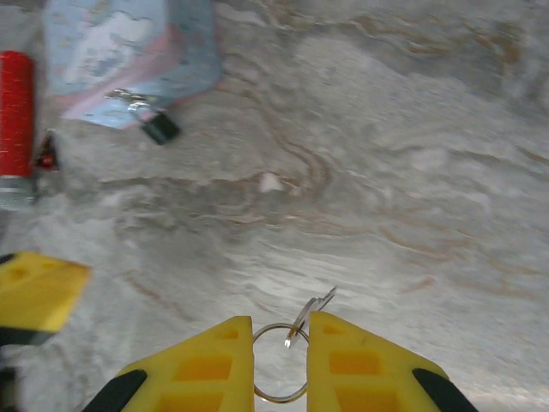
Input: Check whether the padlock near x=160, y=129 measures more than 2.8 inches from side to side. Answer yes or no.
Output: no
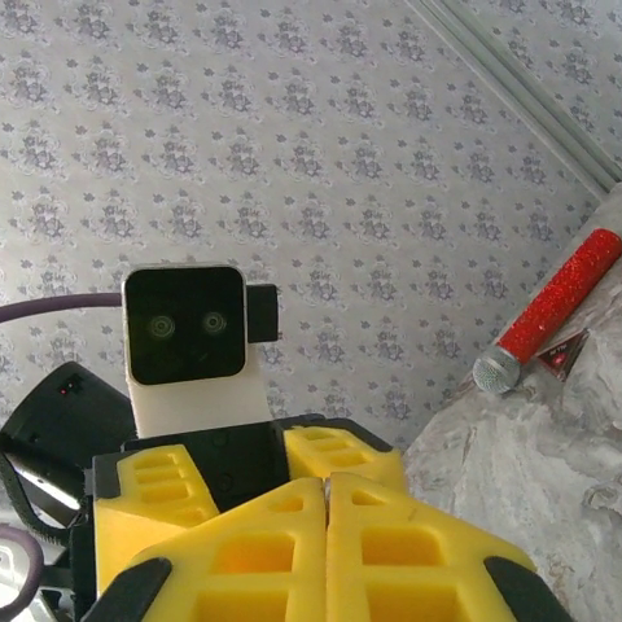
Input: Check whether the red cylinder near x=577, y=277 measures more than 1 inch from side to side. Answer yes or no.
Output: yes
